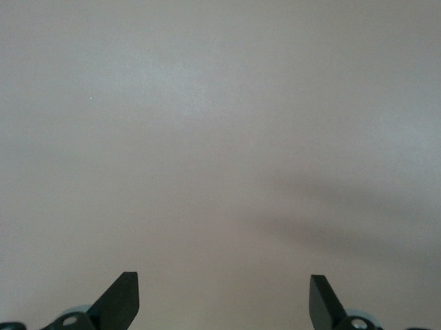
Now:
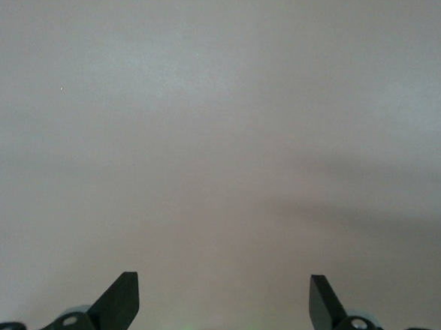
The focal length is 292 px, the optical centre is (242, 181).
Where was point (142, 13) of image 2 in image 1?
[178, 36]
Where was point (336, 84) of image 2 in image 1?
[355, 120]
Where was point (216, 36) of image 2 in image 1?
[247, 64]
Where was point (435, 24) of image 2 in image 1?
out of view
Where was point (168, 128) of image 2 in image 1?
[191, 146]
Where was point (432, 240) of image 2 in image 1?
[433, 275]
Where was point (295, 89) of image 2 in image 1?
[316, 121]
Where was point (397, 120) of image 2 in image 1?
[408, 159]
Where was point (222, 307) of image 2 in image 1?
[224, 327]
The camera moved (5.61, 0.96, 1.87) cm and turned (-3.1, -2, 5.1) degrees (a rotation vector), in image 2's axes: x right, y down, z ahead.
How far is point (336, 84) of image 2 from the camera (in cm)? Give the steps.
Match in image 1: (355, 120)
Lens distortion: small
Corrected for the turn = (355, 120) rotated by (3.1, 2, -5.1) degrees = (362, 92)
Parallax in x = 362 - 336 = 26 px
Pixels from centre = 362 - 242 = 120 px
Depth = (focal length * move right - pixels from centre * move ahead) / parallax = (292 * 5.61 - 120 * 1.87) / 26 = (1638.12 - 224.4) / 26 = 1413.72 / 26 = 54.4 cm
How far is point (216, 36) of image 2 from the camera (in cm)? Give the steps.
Match in image 1: (247, 64)
Lens distortion: small
Corrected for the turn = (247, 64) rotated by (3.1, 2, -5.1) degrees = (246, 45)
Parallax in x = 246 - 216 = 30 px
Pixels from centre = 246 - 242 = 4 px
Depth = (focal length * move right - pixels from centre * move ahead) / parallax = (292 * 5.61 - 4 * 1.87) / 30 = (1638.12 - 7.48) / 30 = 1630.64 / 30 = 54.4 cm
